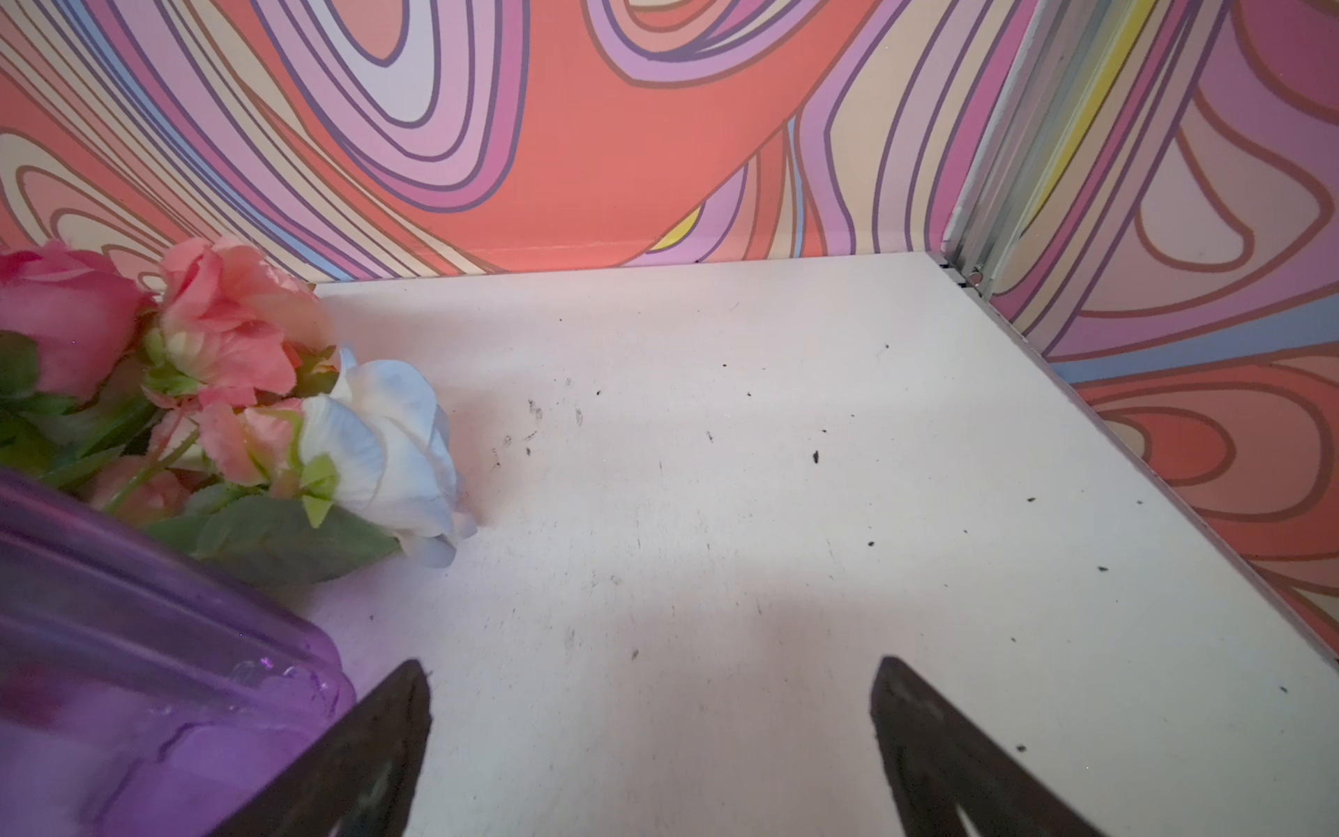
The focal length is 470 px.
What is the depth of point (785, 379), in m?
0.28
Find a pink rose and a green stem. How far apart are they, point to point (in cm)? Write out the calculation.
Pink rose: pixel (239, 312), depth ~ 19.4 cm
Green stem: pixel (155, 466), depth ~ 18.5 cm
Offset across the image ~ 6.5 cm
Depth offset = 19.4 - 18.5 = 0.9 cm
Distance = sqrt(offset across the image**2 + depth offset**2) = sqrt(6.5**2 + 0.9**2) = 6.6 cm
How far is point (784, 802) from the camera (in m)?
0.14
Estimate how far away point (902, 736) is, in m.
0.08
